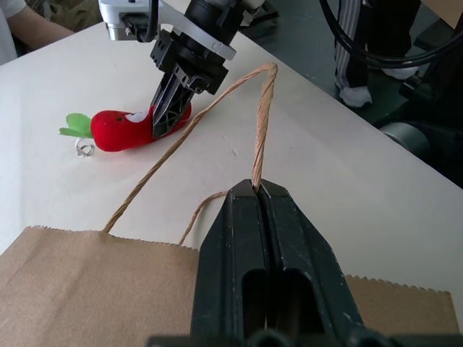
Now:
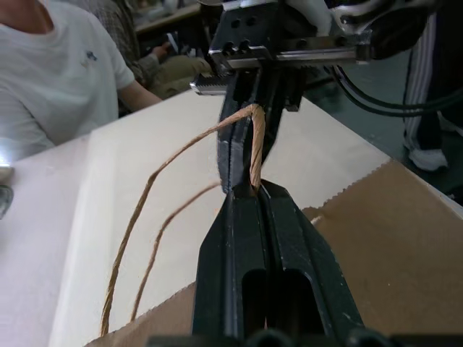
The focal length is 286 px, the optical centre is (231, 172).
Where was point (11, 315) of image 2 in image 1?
out of view
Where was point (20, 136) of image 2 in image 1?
out of view
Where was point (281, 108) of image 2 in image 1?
moved
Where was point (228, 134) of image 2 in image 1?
moved
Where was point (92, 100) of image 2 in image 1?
out of view
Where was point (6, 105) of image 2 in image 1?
out of view
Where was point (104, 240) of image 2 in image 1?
[8, 193]
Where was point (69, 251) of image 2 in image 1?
out of view
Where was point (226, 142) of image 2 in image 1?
moved
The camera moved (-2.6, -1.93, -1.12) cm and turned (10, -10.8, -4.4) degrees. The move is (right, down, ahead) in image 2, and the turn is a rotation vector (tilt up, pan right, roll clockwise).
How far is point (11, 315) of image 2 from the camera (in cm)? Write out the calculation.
In image 1: out of view, so can't triangulate
Estimated depth ≈ 27.2 cm
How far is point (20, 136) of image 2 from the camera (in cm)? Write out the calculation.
In image 1: out of view, so can't triangulate
Estimated depth ≈ 65.3 cm
